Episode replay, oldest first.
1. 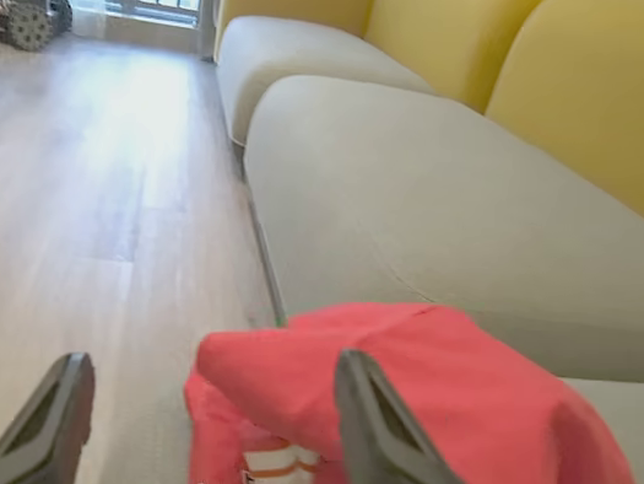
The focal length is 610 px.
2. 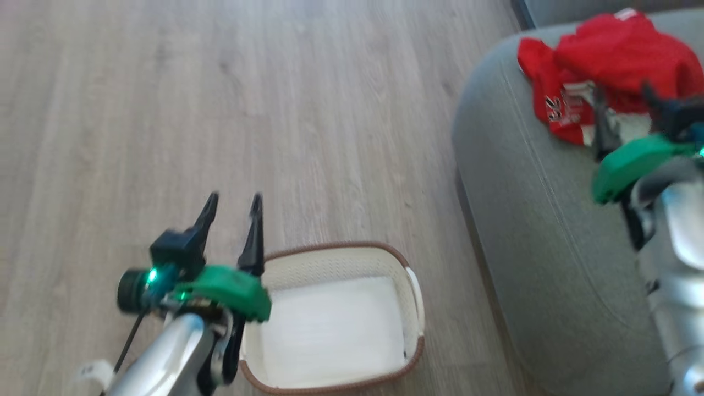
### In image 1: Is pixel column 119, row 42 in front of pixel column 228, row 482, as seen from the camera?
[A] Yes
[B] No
[B]

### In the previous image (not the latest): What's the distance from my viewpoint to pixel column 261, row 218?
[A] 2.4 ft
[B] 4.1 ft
[B]

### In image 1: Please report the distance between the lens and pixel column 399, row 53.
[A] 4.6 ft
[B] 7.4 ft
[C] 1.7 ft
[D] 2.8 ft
[B]

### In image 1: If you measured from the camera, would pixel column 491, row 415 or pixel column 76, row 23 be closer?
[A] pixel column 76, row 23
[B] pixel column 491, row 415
[B]

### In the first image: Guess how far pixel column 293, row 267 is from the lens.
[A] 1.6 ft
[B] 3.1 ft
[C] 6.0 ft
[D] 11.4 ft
[B]

